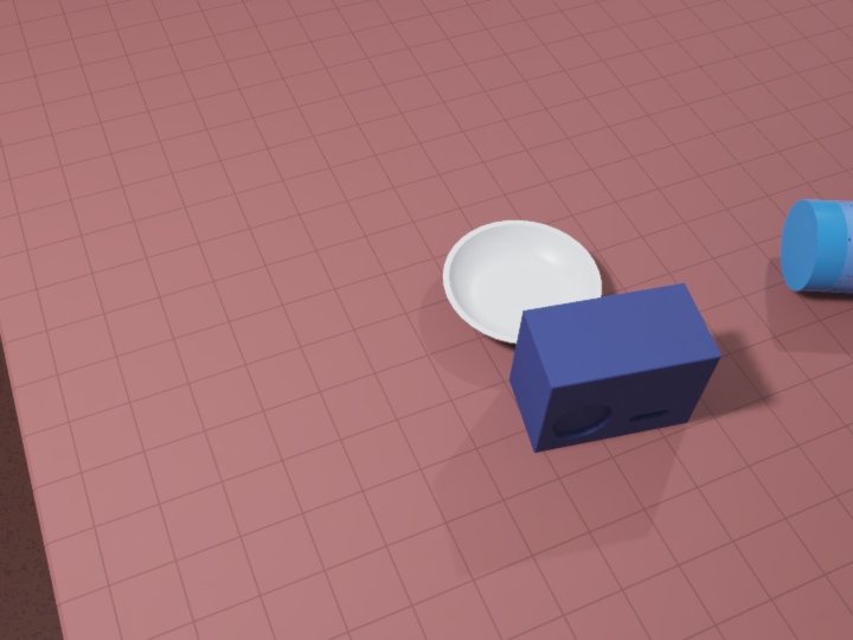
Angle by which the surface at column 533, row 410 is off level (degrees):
90
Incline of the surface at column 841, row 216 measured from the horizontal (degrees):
1
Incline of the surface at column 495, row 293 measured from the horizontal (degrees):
0
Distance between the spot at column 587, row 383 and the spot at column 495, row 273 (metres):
0.12
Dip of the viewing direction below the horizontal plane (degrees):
53
